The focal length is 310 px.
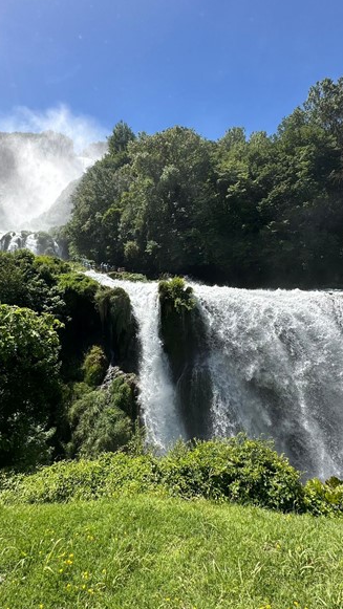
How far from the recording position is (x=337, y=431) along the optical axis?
36.0 feet

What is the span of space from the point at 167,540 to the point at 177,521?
0.38 meters

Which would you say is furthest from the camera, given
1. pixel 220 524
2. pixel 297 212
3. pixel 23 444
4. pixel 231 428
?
pixel 297 212

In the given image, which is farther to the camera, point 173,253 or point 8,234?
point 8,234

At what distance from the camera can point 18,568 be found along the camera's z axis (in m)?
3.45

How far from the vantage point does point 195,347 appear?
12.8m

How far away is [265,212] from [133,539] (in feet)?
73.9

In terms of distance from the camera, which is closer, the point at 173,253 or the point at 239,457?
the point at 239,457

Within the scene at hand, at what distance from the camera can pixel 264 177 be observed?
2341 cm

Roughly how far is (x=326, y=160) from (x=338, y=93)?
25.2ft

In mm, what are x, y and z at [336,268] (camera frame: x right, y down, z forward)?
(11535, -2597, 22324)

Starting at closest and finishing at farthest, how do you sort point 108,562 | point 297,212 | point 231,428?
point 108,562 → point 231,428 → point 297,212

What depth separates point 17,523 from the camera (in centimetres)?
426

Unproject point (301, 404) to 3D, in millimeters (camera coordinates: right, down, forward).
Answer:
(4511, 3414, 11426)

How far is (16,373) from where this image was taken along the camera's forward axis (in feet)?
24.5

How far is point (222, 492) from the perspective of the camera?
5.44 m

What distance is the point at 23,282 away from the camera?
12.2 m

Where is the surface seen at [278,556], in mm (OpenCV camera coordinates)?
(1145, 2690, 3661)

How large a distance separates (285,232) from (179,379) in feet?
49.0

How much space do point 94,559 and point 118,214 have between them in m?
29.6

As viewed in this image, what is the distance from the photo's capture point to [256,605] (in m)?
3.05

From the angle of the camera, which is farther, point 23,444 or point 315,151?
point 315,151

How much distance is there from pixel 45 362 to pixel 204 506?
474cm
